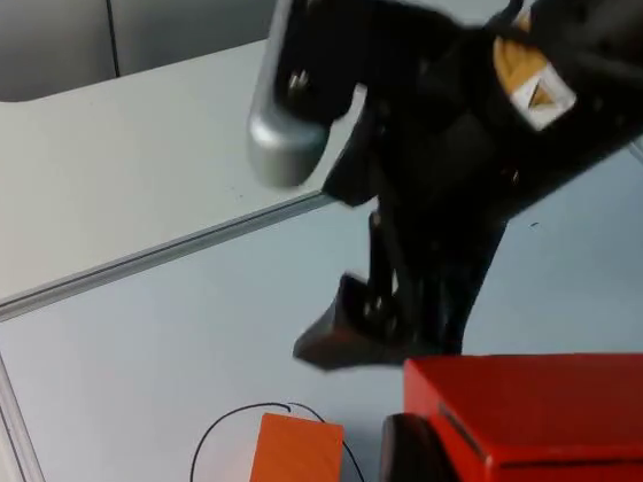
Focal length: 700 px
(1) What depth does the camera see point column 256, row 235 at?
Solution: 555 millimeters
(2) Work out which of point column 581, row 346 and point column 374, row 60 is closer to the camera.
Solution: Point column 374, row 60
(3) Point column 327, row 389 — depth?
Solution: 480 millimeters
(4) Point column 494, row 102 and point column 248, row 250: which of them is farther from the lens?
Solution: Point column 248, row 250
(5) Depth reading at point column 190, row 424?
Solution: 454 millimeters
